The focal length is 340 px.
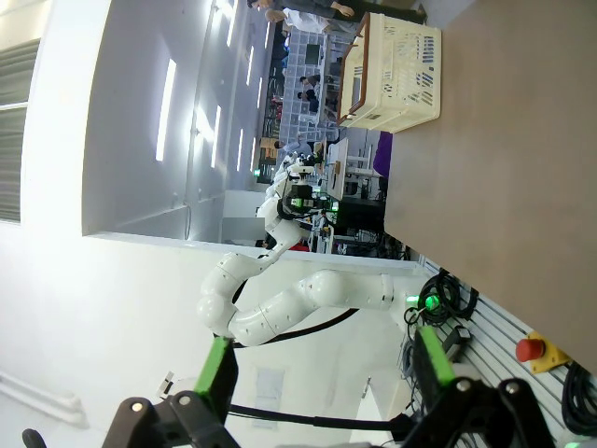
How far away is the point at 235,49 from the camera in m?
5.069

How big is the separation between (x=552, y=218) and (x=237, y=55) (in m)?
5.792

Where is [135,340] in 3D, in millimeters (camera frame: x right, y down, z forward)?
(-1109, 760, 2048)

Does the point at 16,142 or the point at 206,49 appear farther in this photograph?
the point at 206,49

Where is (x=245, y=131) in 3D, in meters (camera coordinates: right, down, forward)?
(-1.002, -1.950, 6.378)

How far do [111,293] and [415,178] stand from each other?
2.004 m

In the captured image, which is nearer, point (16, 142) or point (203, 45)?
point (16, 142)

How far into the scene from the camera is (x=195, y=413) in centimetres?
9.2

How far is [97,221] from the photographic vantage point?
2.135 metres

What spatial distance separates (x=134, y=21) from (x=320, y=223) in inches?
102.93

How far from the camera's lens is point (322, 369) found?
6.774 ft

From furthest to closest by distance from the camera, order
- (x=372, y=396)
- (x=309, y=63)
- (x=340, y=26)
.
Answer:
(x=309, y=63), (x=340, y=26), (x=372, y=396)

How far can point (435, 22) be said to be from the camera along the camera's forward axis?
8.469 feet

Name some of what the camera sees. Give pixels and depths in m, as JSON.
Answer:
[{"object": "Shopping basket", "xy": [392, 70], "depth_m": 0.723}, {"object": "red stop button", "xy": [532, 350], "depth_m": 0.399}]

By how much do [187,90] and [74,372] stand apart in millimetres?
3228

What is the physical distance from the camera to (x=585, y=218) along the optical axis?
0.300 metres

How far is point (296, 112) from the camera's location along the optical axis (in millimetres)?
6327

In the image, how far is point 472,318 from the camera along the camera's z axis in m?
0.732
